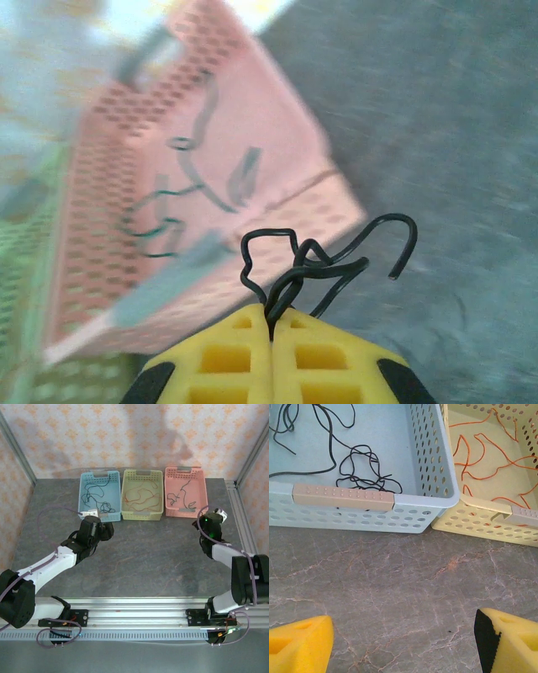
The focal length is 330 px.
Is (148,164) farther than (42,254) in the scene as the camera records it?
No

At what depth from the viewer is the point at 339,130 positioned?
252 mm

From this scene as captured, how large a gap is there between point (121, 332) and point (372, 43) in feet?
0.932

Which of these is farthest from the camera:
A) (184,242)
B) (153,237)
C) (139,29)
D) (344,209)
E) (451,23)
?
(139,29)

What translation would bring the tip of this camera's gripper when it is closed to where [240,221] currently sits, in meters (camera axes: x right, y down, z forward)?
(-0.015, -0.025, 0.055)

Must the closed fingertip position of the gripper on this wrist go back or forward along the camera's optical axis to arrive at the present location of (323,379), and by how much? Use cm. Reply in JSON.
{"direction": "back", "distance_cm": 3.5}

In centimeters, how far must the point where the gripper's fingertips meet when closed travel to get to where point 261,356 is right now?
2.8

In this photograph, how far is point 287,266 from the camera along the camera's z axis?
20.6cm

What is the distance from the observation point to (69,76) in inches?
13.98

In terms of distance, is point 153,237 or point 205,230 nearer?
point 205,230

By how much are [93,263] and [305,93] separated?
22.9cm

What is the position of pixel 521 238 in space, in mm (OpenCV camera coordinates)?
(120, 19, 157)

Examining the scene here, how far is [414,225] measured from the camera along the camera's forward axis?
0.610ft

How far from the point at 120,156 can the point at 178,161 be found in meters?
0.078

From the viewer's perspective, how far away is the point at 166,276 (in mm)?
159

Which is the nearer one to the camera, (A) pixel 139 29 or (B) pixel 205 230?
(B) pixel 205 230

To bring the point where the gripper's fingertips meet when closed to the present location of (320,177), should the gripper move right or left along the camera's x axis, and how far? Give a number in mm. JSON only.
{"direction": "right", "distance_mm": 21}

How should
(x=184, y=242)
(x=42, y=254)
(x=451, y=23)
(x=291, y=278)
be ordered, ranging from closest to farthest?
1. (x=291, y=278)
2. (x=451, y=23)
3. (x=184, y=242)
4. (x=42, y=254)

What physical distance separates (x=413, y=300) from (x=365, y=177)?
0.275 feet

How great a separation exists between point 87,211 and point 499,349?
311 mm

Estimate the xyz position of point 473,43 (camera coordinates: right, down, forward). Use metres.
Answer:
(0.136, -0.105, 0.219)

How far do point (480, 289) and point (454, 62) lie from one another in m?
0.152

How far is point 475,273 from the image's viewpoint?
6.37 inches

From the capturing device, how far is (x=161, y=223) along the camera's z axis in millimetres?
321

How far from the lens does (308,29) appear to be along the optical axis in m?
0.336

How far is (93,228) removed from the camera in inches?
11.27

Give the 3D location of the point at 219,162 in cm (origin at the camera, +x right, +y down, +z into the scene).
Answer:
(-5.1, -3.5, 31.4)
